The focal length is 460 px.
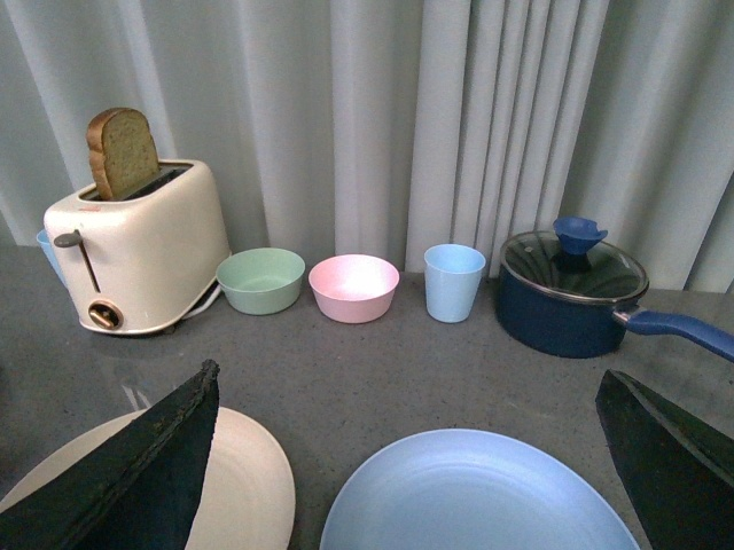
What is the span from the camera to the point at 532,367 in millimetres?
508

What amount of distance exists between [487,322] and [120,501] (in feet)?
1.791

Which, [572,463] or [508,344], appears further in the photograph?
[508,344]

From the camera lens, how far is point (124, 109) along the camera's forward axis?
53.3 centimetres

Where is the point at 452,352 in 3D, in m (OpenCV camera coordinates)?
(0.098, 0.083, 0.528)

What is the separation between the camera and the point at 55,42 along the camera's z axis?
0.572 meters

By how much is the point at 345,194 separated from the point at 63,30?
41.1 centimetres

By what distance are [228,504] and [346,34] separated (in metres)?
0.495

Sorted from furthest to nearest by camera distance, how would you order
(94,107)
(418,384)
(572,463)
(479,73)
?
1. (94,107)
2. (479,73)
3. (418,384)
4. (572,463)

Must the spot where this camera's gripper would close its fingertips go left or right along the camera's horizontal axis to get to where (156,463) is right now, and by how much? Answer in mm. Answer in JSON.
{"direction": "left", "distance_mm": 42}

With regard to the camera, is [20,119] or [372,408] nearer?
[372,408]

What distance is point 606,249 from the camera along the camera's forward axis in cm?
56.9

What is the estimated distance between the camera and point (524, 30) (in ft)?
1.629

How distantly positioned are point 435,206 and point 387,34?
218mm

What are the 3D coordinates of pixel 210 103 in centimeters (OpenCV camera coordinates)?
(-21.6, -24.4, 62.5)

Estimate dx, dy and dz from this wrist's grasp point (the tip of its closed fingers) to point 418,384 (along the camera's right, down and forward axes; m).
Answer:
(0.046, 0.087, 0.383)

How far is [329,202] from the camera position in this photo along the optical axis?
677mm

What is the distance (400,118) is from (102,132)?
1.159 feet

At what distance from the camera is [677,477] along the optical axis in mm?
78

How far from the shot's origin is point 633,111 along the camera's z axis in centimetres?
53.9

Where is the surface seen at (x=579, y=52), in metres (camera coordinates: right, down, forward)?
(0.236, -0.255, 0.504)

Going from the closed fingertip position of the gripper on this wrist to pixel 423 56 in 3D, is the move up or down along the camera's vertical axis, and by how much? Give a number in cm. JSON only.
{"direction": "up", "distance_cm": 28.4}

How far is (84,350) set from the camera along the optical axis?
0.525m

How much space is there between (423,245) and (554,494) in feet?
1.225

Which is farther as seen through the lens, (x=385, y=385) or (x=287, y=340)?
(x=287, y=340)

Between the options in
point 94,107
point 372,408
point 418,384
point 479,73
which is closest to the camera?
point 372,408

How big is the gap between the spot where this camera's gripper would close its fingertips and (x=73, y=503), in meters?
0.062
